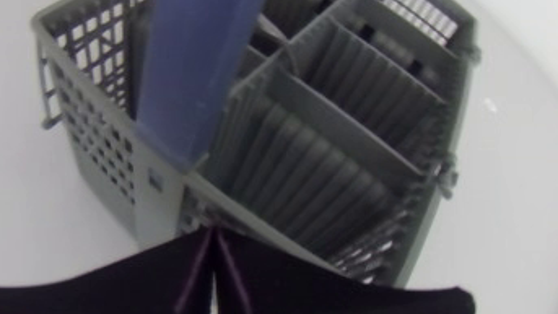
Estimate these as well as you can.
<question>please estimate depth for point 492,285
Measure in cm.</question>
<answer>Close to 25.6 cm.</answer>
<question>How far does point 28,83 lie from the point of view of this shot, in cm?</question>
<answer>The depth is 21.7 cm.</answer>
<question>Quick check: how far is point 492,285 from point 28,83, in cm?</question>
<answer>Estimated: 39.2 cm.</answer>
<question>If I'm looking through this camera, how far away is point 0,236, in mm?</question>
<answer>It's 162 mm away.</answer>
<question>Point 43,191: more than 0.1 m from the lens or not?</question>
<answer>yes</answer>
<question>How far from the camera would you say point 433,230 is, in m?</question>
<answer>Its depth is about 0.265 m.</answer>
